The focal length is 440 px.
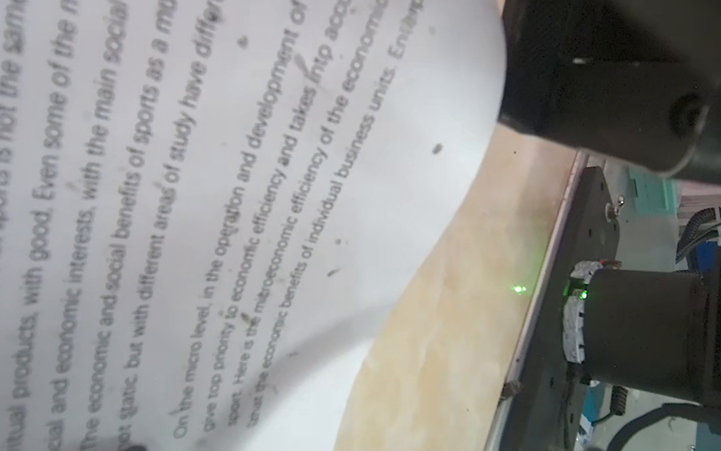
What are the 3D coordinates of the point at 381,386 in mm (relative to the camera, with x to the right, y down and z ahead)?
(7, 53, 157)

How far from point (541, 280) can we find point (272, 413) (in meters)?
0.189

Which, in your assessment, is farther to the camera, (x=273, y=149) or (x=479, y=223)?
(x=479, y=223)

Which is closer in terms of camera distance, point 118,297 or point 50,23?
point 50,23

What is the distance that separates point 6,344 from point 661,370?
260 millimetres

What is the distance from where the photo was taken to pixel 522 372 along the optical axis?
9.23 inches

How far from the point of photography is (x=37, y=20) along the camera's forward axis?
0.230 ft

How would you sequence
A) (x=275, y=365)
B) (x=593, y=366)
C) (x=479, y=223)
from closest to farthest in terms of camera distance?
1. (x=275, y=365)
2. (x=479, y=223)
3. (x=593, y=366)

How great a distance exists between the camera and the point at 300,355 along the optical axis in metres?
0.125

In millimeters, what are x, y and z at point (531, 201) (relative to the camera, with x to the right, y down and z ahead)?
(96, -13, 248)

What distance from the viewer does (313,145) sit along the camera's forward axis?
0.338ft

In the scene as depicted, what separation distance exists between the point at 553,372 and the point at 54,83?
0.816ft

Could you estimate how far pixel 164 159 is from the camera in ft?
0.298

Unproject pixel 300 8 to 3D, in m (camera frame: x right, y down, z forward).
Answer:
(-0.012, -0.039, 0.085)

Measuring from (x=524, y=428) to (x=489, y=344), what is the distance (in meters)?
0.046

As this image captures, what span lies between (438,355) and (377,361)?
3.8 cm

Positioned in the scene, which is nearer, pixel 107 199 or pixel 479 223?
pixel 107 199

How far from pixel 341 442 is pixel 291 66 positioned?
11.0 cm

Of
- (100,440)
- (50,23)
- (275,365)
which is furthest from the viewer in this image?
(275,365)

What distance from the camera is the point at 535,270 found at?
0.821 feet

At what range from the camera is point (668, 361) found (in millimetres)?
217

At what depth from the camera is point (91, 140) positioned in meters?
0.082

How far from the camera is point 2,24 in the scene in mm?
69
